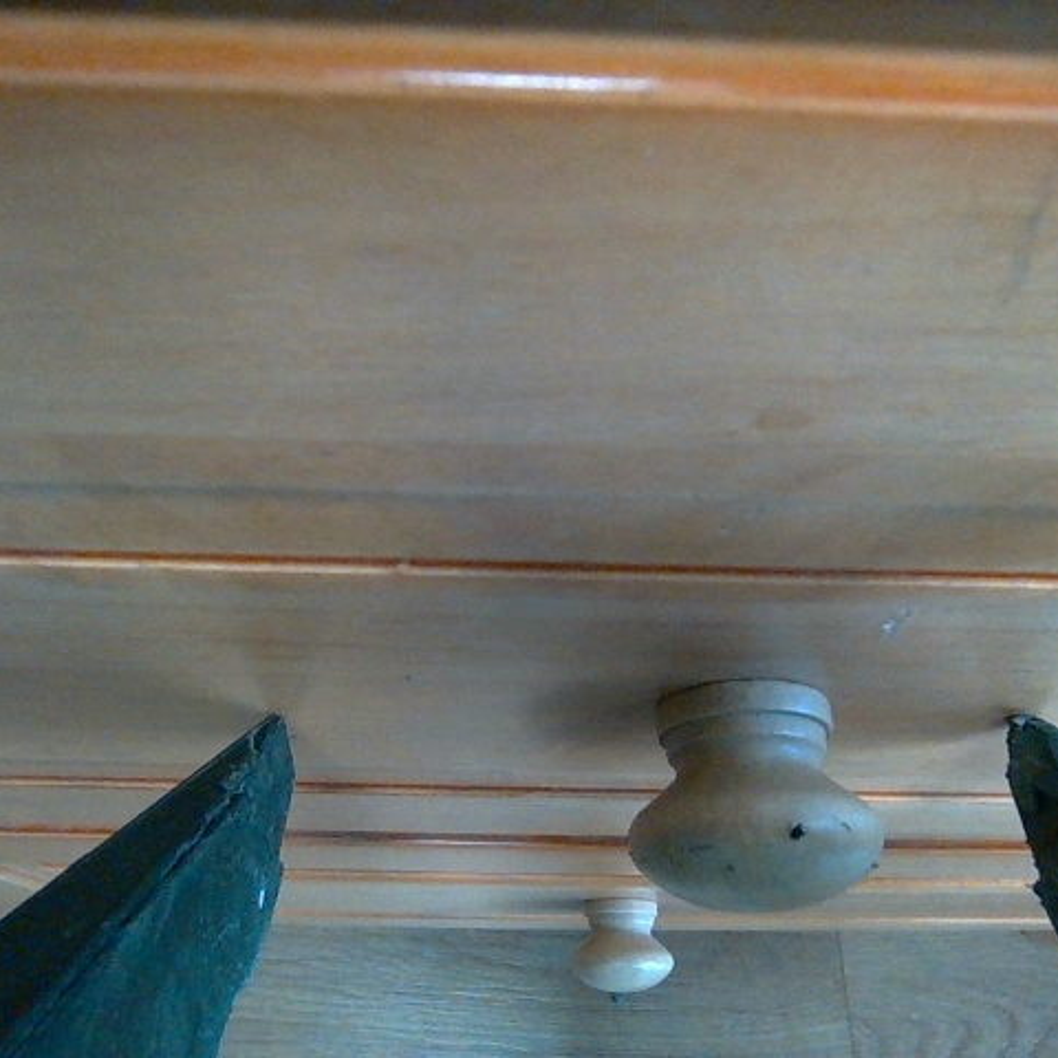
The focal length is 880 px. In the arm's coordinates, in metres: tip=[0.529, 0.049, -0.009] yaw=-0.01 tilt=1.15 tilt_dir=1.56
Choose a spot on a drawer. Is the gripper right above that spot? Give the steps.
Drawer: pixel (300, 638)
Spot straight below the gripper: (632, 737)
Error right in the image ≈ -0.032 m
Error up in the image ≈ -0.001 m
Image right, in the arm's axes = (cos(yaw), sin(yaw)) = (cos(-0.01), sin(-0.01)) = (1.000, -0.010)
Image up, in the arm's axes = (-sin(yaw), cos(yaw)) = (0.010, 1.000)
Move = error right × image right + error up × image up = -0.032 × (1.000, -0.010) + (-0.001) × (0.010, 1.000) = (-0.032, -0.001) m
Target = tip + move = (0.529, 0.049) + (-0.032, -0.001) = (0.497, 0.048) m
Distance to move = √((-0.032)² + (-0.001)²) = 0.032 m
Lined up (within 0.02 m)? 0.032 ≥ 0.02, so no
